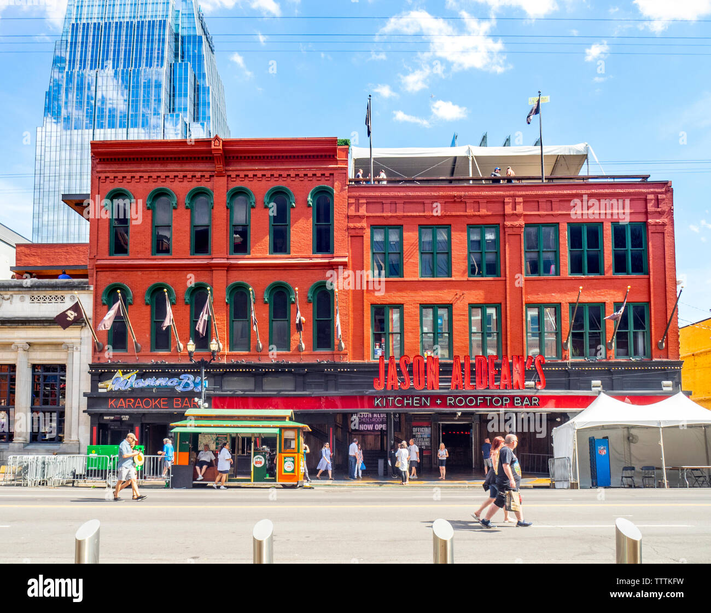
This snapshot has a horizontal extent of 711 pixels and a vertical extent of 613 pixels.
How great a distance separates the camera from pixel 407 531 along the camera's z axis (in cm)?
1324

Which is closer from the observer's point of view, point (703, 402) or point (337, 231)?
point (337, 231)

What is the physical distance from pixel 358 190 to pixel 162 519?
2056 centimetres

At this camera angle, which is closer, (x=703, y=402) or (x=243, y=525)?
(x=243, y=525)

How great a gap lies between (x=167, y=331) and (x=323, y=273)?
291 inches

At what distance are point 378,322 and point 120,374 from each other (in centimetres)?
1143

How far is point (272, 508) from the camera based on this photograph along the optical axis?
17.5m

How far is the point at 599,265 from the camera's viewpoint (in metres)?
32.6

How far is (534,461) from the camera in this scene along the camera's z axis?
108 feet

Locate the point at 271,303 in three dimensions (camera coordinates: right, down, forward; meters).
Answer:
(-3.74, -0.13, 32.25)

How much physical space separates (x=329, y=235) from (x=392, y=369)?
6966 mm

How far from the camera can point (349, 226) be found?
32562 millimetres

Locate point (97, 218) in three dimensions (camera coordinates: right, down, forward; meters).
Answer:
(-11.64, -3.99, 32.94)

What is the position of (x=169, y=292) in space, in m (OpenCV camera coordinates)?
(-8.26, -0.62, 32.34)

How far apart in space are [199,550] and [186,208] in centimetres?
2366

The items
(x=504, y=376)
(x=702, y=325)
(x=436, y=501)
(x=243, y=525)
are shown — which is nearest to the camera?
(x=243, y=525)

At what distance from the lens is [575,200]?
32.7 metres

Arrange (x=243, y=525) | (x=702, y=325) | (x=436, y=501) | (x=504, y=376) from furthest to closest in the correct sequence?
(x=702, y=325) > (x=504, y=376) > (x=436, y=501) > (x=243, y=525)

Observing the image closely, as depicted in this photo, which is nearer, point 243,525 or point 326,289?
point 243,525

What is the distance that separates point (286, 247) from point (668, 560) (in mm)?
24257

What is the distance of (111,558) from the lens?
10555 millimetres

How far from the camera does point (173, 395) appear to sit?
1233 inches

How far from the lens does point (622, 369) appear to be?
31.5 meters
